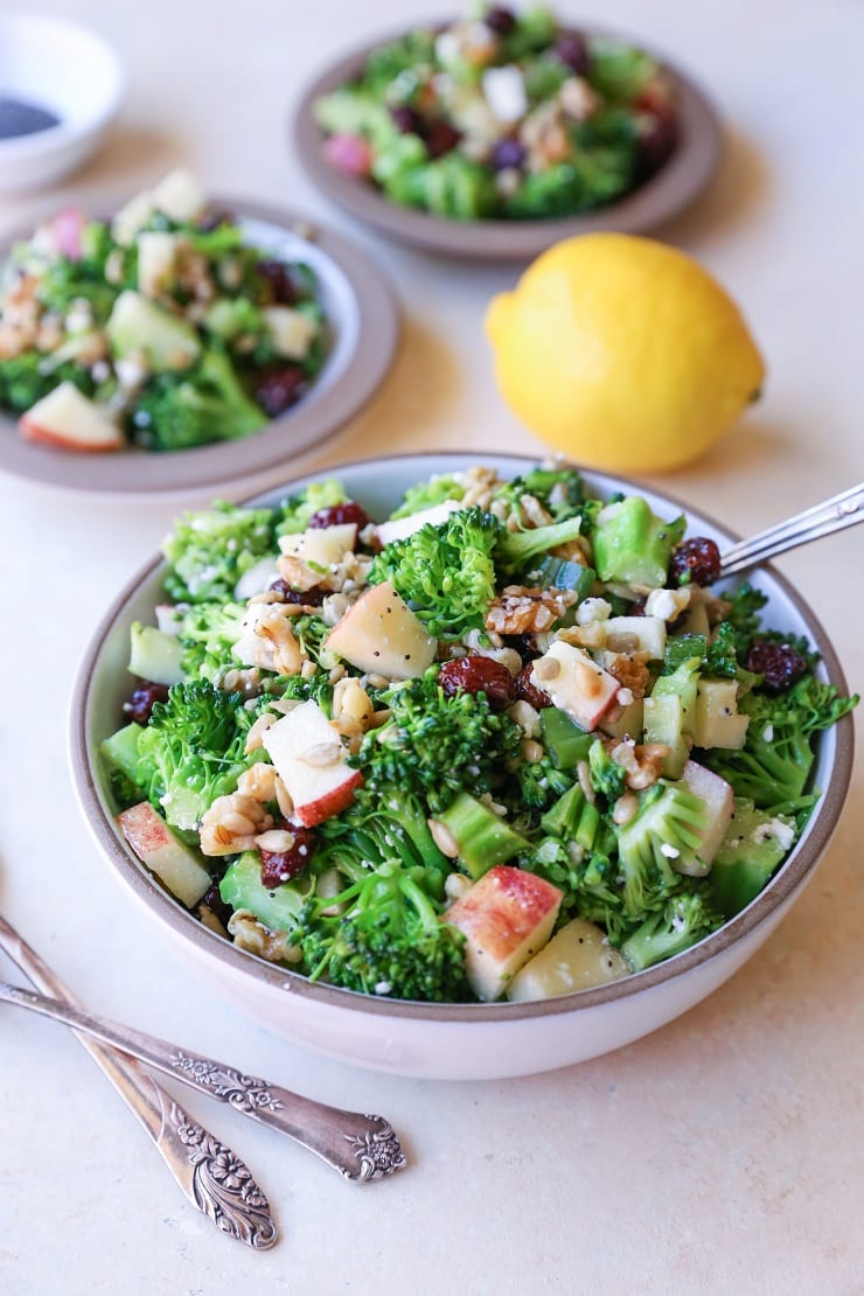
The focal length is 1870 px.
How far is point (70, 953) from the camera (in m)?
0.495
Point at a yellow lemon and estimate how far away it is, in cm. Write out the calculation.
Location: (624, 353)
Edge pixels: (488, 308), (753, 397)
Size in pixels = sqrt((753 - 488)**2 + (397 - 308)**2) = 280 px
Physical size ~ 8.9 cm
Depth = focal length * physical size / size in pixels = 1870 * 8.9 / 280 = 59.4 cm
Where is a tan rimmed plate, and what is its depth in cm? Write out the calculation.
Location: (516, 234)
Edge pixels: (314, 179), (713, 172)
Size in pixels = sqrt((713 - 314)**2 + (179 - 172)**2) = 399 px
Physical size ~ 15.4 cm
Depth = focal length * physical size / size in pixels = 1870 * 15.4 / 399 = 72.2 cm
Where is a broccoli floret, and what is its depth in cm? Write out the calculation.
Location: (383, 940)
Edge pixels: (300, 912), (464, 967)
Size in pixels = sqrt((464 - 300)**2 + (967 - 912)**2) = 173 px
Physical size ~ 3.9 cm
Depth = focal length * physical size / size in pixels = 1870 * 3.9 / 173 = 42.2 cm
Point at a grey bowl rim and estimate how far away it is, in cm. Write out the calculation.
Location: (412, 1009)
Edge pixels: (82, 808), (840, 814)
Size in pixels = sqrt((840 - 82)**2 + (814 - 808)**2) = 758 px
Physical size ~ 17.5 cm
Depth = focal length * physical size / size in pixels = 1870 * 17.5 / 758 = 43.2 cm
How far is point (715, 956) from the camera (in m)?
0.419
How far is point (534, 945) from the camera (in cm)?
42.7
